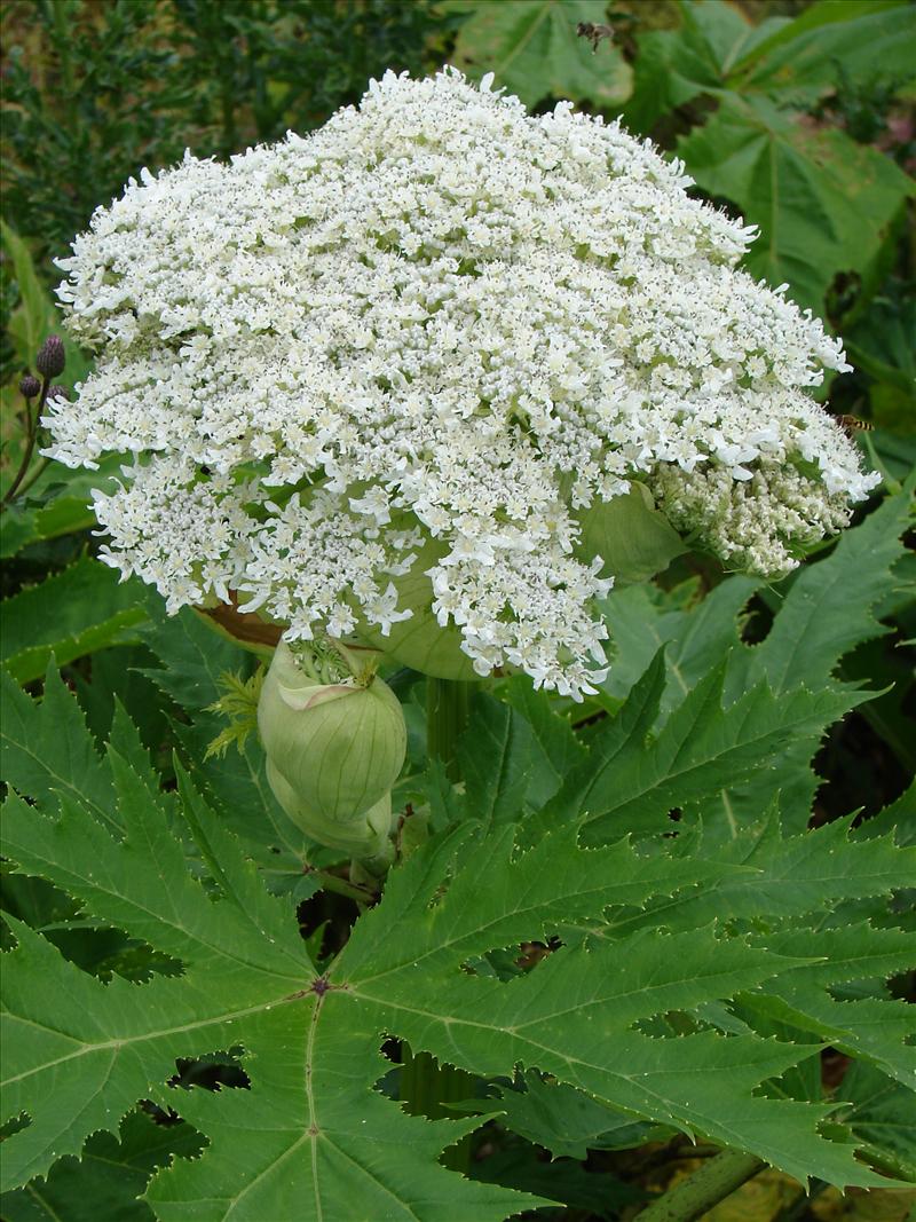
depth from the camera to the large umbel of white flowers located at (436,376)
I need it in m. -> 0.851
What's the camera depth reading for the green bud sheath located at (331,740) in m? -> 0.859
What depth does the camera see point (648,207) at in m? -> 0.918
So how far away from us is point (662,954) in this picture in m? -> 0.825
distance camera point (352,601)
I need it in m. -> 0.855
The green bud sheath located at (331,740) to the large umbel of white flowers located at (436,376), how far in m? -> 0.162
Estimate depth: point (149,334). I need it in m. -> 0.895
